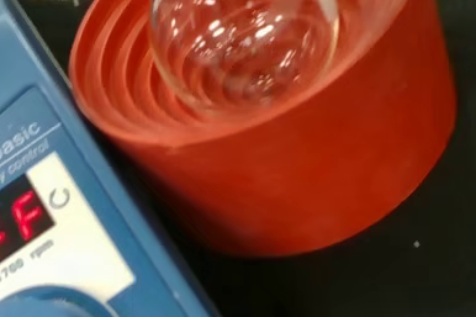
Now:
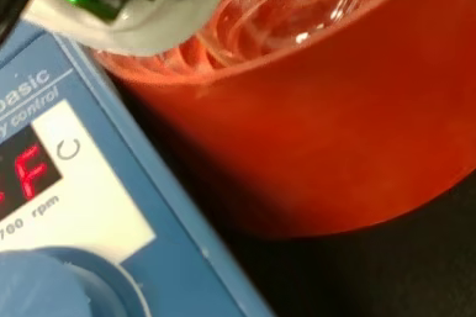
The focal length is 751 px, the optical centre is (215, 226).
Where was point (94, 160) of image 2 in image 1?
[82, 209]
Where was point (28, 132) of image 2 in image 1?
[24, 180]
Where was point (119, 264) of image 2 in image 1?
[105, 303]
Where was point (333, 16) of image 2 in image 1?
[283, 65]
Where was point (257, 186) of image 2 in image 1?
[218, 219]
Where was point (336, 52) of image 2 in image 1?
[283, 126]
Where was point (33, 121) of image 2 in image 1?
[28, 170]
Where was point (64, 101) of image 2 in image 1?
[54, 153]
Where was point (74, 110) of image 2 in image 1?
[63, 162]
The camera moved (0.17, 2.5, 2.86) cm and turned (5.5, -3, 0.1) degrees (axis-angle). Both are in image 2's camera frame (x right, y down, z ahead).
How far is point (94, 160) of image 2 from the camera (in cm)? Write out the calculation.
In image 1: (82, 209)
Lens distortion: small
Corrected for the turn = (82, 209) rotated by (-5.5, 3, -0.1) degrees = (122, 281)
Parallax in y = 281 - 160 = 121 px
Pixels from centre = 281 - 226 = 55 px
Depth = (focal length * move down - pixels from centre * move ahead) / parallax = (751 * 2.5 - 55 * 2.86) / 121 = (1877.5 - 157.3) / 121 = 1720.2 / 121 = 14.2 cm
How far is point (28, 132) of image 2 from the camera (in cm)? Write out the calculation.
In image 1: (24, 180)
Lens distortion: small
Corrected for the turn = (24, 180) rotated by (-5.5, 3, -0.1) degrees = (66, 253)
Parallax in y = 253 - 132 = 121 px
Pixels from centre = 253 - 226 = 27 px
Depth = (focal length * move down - pixels from centre * move ahead) / parallax = (751 * 2.5 - 27 * 2.86) / 121 = (1877.5 - 77.22) / 121 = 1800.28 / 121 = 14.9 cm
